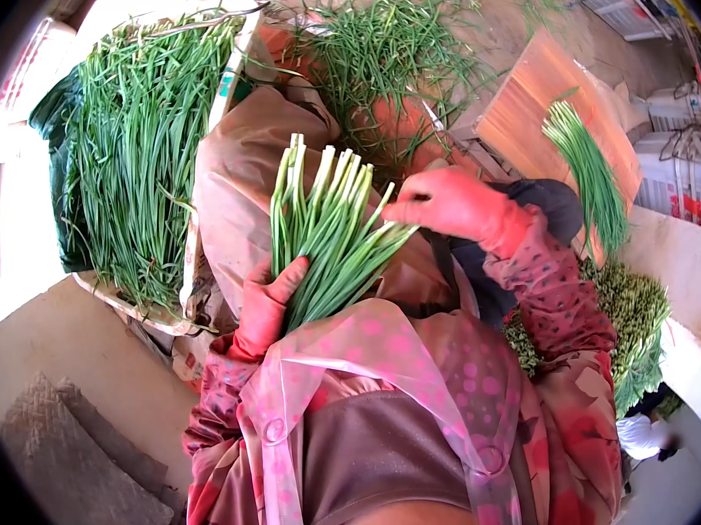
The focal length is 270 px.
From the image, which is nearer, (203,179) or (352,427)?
(352,427)

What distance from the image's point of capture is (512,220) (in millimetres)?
221

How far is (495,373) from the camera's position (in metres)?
0.194

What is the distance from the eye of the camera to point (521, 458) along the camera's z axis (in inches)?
4.88

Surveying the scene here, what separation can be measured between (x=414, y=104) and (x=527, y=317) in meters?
0.643

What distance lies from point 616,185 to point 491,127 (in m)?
0.459

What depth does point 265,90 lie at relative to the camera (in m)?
0.431

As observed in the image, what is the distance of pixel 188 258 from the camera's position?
419mm

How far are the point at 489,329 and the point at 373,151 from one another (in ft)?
1.925

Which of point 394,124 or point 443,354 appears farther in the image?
point 394,124

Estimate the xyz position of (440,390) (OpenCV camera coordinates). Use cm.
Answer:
(5.3, 7.8, 14.3)

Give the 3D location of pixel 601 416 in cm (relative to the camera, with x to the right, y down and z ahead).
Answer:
(22.7, 14.3, 13.1)

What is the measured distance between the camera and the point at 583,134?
0.361 metres

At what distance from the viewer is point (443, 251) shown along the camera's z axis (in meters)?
0.415

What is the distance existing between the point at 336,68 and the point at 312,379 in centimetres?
75.9

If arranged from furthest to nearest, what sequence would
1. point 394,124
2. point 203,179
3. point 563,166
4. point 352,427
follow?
point 394,124 > point 563,166 > point 203,179 > point 352,427

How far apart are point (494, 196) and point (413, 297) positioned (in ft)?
0.540

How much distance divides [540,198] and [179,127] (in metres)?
0.610

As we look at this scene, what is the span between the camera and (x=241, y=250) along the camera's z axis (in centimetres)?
36.2

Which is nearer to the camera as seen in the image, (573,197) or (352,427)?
(352,427)

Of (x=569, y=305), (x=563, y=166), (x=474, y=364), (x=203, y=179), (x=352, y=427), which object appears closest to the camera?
(x=352, y=427)

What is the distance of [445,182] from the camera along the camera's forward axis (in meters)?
0.241

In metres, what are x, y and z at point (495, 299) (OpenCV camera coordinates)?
(0.244, 0.063, 0.404)
